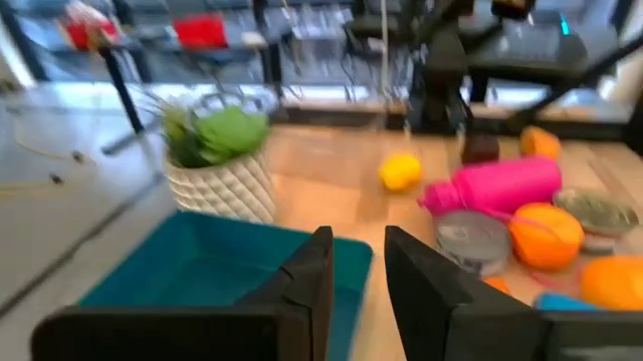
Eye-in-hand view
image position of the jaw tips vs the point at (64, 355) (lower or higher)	higher
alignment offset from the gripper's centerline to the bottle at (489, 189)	right 205 millimetres; down 97 millimetres
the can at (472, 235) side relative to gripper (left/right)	right
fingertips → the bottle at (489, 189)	376 millimetres
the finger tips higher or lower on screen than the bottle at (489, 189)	lower
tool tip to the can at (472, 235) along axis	247 millimetres
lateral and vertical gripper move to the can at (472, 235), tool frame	right 166 millimetres; down 136 millimetres
